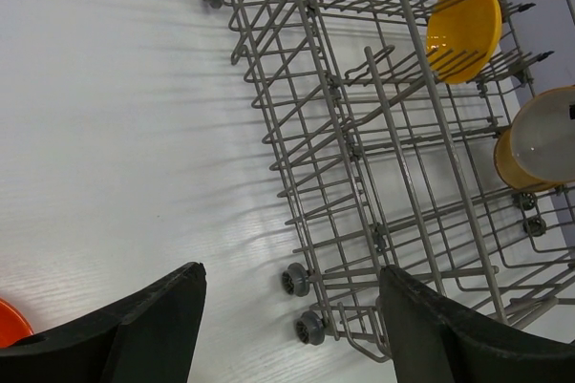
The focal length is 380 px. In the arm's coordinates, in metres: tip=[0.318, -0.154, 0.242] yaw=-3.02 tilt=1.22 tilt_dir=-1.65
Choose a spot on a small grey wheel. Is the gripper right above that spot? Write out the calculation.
Small grey wheel: at (308, 327)
Going straight down, the gripper lands at: (182, 306)
Error right in the picture: about 0.119 m
Error up in the picture: about -0.019 m
Picture right, in the arm's axes = (cos(yaw), sin(yaw)) = (cos(-3.02), sin(-3.02)) = (-0.993, -0.121)
Picture up, in the arm's axes = (-sin(yaw), cos(yaw)) = (0.121, -0.993)
Move = error right * picture right + error up * picture up = 0.119 * (-0.993, -0.121) + (-0.019) * (0.121, -0.993) = (-0.120, 0.004) m
New position = tip + move = (0.318, -0.154) + (-0.120, 0.004) = (0.198, -0.150) m
Length of the move = sqrt((-0.120)^2 + 0.004^2) = 0.120 m
Lined up (within 0.02 m)? 0.120 >= 0.02, so no
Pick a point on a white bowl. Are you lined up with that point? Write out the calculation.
White bowl: at (544, 132)
Going straight down, the gripper lands at: (182, 306)
Error right in the picture: about 0.356 m
Error up in the picture: about 0.196 m
Picture right, in the arm's axes = (cos(yaw), sin(yaw)) = (cos(-3.02), sin(-3.02)) = (-0.993, -0.121)
Picture up, in the arm's axes = (-sin(yaw), cos(yaw)) = (0.121, -0.993)
Move = error right * picture right + error up * picture up = 0.356 * (-0.993, -0.121) + 0.196 * (0.121, -0.993) = (-0.330, -0.238) m
New position = tip + move = (0.318, -0.154) + (-0.330, -0.238) = (-0.012, -0.392) m
Length of the move = sqrt((-0.330)^2 + (-0.238)^2) = 0.407 m
Lined up (within 0.02 m)? 0.407 >= 0.02, so no
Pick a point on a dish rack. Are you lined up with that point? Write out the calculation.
Dish rack: at (383, 148)
Going straight down, the gripper lands at: (182, 306)
Error right in the picture: about 0.241 m
Error up in the picture: about 0.215 m
Picture right, in the arm's axes = (cos(yaw), sin(yaw)) = (cos(-3.02), sin(-3.02)) = (-0.993, -0.121)
Picture up, in the arm's axes = (-sin(yaw), cos(yaw)) = (0.121, -0.993)
Move = error right * picture right + error up * picture up = 0.241 * (-0.993, -0.121) + 0.215 * (0.121, -0.993) = (-0.213, -0.243) m
New position = tip + move = (0.318, -0.154) + (-0.213, -0.243) = (0.105, -0.397) m
Length of the move = sqrt((-0.213)^2 + (-0.243)^2) = 0.323 m
Lined up (within 0.02 m)? 0.323 >= 0.02, so no
